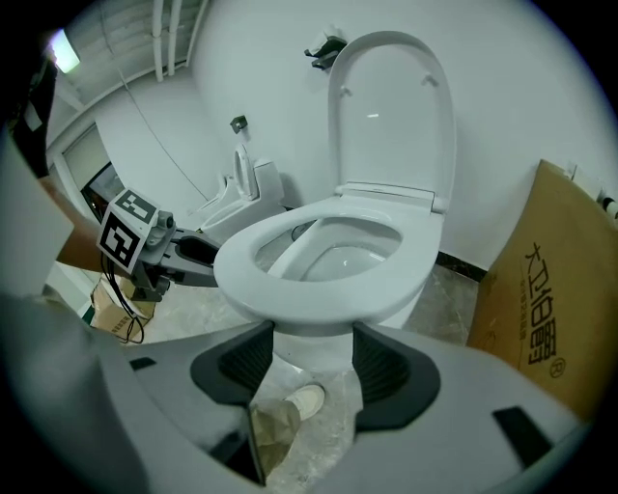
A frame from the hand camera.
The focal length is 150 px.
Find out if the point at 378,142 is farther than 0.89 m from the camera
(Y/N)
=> N.
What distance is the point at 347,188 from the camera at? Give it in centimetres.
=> 50.2 cm.
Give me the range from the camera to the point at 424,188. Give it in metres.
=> 0.353 m.
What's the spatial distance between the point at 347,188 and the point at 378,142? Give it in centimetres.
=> 18.9 cm.
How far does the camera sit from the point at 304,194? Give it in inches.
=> 48.6 in.
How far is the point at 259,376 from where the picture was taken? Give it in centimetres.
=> 7.2 cm.
